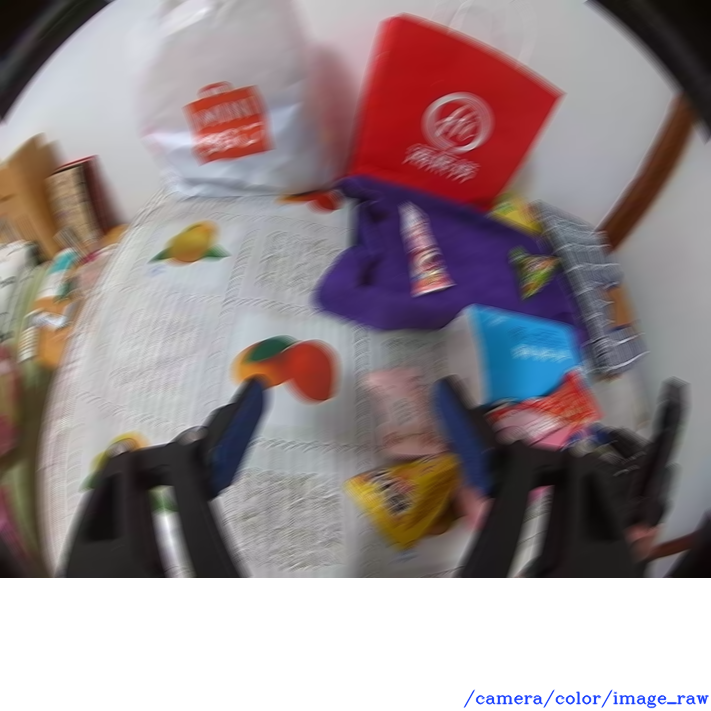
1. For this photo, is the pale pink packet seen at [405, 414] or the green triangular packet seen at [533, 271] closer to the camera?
pale pink packet
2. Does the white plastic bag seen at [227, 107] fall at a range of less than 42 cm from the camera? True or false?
True.
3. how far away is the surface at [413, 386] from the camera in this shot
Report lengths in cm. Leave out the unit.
21.2
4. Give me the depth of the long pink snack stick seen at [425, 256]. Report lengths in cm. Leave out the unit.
28.8
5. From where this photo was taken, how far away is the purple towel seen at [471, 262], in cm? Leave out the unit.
33.9
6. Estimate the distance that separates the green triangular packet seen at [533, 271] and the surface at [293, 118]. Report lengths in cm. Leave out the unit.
35.7
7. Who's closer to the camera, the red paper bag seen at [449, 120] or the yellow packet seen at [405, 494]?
yellow packet
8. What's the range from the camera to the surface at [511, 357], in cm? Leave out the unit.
19.1
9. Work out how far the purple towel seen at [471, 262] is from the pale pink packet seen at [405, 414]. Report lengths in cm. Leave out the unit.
23.9
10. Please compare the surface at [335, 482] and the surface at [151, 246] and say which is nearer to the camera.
surface at [335, 482]
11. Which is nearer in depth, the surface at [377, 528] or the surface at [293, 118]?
surface at [377, 528]
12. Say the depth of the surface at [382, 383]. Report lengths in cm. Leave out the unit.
20.6
